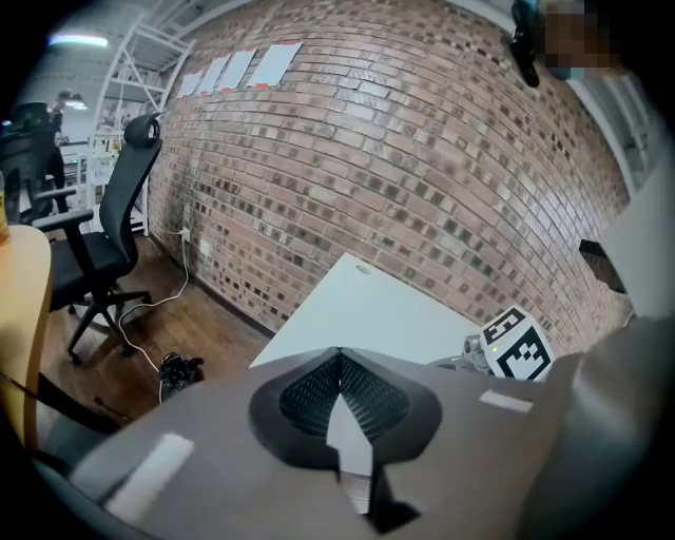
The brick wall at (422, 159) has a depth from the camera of 467 mm.
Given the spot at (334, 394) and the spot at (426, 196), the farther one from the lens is the spot at (426, 196).
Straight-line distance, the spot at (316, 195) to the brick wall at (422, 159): 423 mm.
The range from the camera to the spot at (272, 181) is 623 mm.
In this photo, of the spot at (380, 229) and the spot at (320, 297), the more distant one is the spot at (380, 229).
